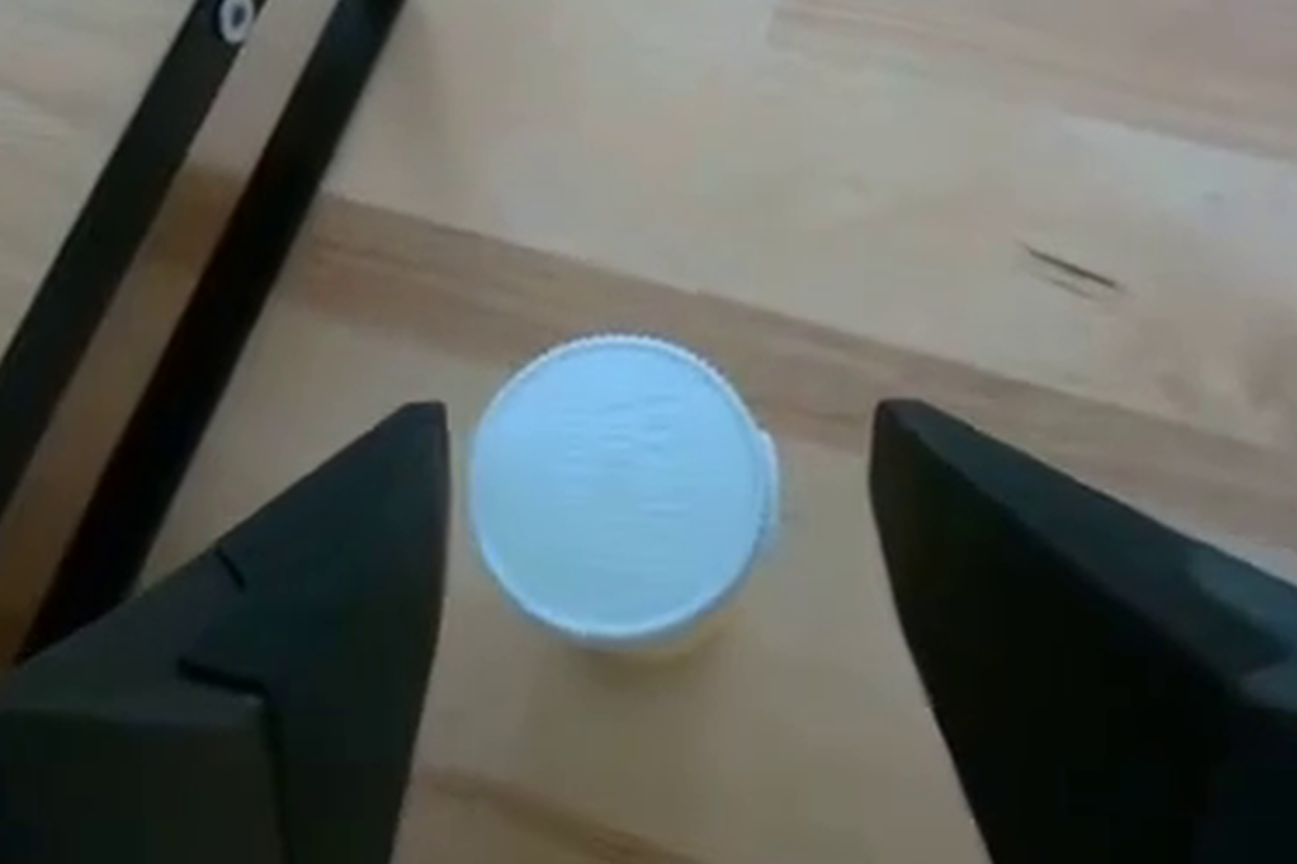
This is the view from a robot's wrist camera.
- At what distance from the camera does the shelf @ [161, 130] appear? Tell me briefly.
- I'd estimate 0.141 m.
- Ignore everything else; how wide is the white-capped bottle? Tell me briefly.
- Best guess: 0.027 m.
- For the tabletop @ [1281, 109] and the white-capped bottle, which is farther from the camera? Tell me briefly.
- The more distant is the tabletop.
